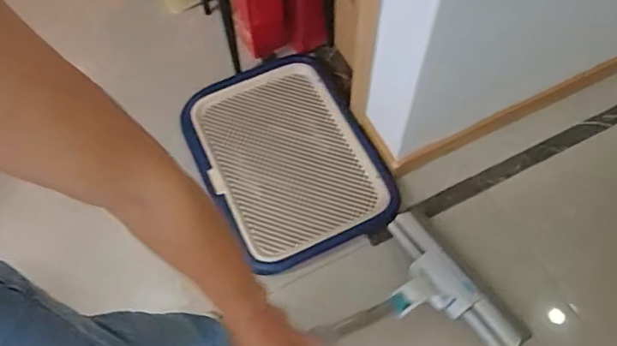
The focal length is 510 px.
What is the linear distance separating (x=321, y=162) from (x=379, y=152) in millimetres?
157

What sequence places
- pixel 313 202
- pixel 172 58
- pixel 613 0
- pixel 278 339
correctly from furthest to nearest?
pixel 172 58
pixel 313 202
pixel 613 0
pixel 278 339

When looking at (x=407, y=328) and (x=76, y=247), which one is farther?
(x=407, y=328)

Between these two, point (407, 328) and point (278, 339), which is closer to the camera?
point (278, 339)

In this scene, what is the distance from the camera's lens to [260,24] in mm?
1457

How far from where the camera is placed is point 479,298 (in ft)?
3.655

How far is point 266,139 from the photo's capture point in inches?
56.19

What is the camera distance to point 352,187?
131.5 centimetres

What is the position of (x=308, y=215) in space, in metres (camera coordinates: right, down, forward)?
(0.001, 0.109, 1.297)

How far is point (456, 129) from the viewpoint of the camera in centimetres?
122.9

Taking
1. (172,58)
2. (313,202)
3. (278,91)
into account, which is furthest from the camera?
(172,58)

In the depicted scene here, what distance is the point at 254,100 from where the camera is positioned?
1.478 meters

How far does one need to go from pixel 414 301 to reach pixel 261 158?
65.9 centimetres

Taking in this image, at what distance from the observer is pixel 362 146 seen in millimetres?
1351

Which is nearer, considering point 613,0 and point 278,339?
point 278,339

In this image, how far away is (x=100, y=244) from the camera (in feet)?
4.283

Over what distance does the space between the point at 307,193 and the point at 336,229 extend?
13.6 cm

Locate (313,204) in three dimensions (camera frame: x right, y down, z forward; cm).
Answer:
(1.2, 8.1, 131.1)

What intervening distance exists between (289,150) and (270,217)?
0.689 feet

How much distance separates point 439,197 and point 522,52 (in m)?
0.439

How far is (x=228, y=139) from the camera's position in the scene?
1.435 metres

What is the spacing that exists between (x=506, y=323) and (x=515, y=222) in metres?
0.322

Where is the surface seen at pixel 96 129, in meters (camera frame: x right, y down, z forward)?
(-0.135, -0.028, 0.322)
